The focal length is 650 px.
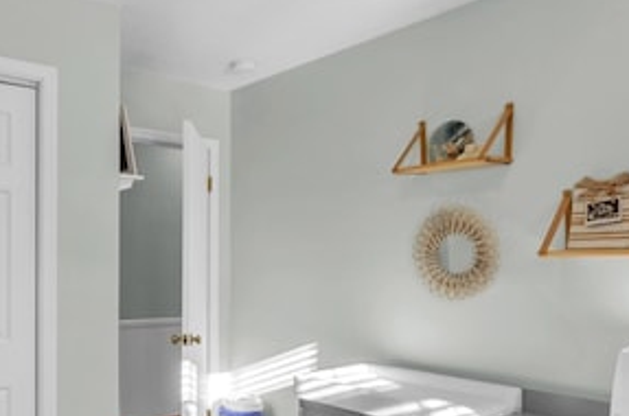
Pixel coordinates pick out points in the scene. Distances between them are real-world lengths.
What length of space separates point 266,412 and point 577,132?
7.11ft

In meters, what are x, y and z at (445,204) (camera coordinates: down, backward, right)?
(0.00, -3.07, 0.54)

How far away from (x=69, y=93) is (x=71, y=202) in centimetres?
45

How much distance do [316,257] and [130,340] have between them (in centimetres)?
193

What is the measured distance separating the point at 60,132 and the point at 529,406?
2.14 meters

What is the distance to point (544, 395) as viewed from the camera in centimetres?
266

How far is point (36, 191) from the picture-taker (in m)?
2.43

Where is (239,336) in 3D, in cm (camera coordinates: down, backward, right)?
(79, -394, -47)

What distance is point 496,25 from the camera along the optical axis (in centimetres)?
296

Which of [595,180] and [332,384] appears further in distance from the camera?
[332,384]

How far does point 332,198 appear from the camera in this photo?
3.52 meters

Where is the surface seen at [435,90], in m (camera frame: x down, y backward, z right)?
(-0.50, -3.15, 0.50)

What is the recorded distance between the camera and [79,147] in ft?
8.46

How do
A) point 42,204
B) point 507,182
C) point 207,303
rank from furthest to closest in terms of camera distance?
1. point 207,303
2. point 507,182
3. point 42,204

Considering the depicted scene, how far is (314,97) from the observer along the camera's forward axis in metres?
3.65

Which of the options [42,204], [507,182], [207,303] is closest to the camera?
[42,204]

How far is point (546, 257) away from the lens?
272cm

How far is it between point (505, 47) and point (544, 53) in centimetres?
17

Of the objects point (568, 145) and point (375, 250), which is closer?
point (568, 145)

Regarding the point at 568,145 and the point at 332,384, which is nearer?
the point at 568,145

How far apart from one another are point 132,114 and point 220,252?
1.01m

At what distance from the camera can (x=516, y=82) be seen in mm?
2893

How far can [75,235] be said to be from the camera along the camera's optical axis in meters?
2.53
